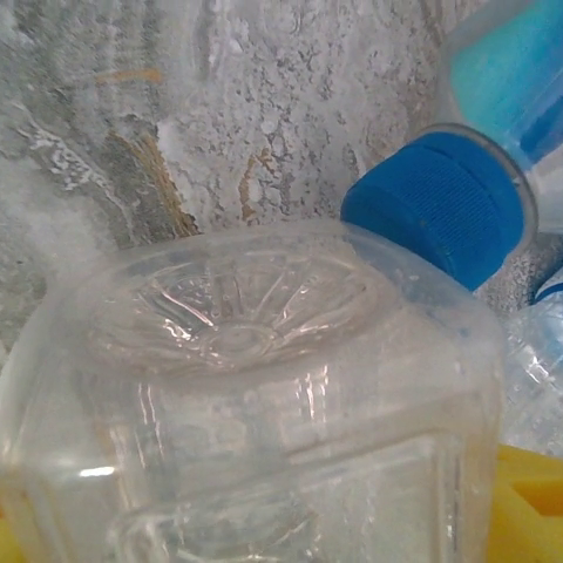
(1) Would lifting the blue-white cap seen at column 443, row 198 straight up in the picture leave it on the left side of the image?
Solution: no
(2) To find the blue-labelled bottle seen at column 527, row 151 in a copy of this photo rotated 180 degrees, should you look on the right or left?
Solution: left
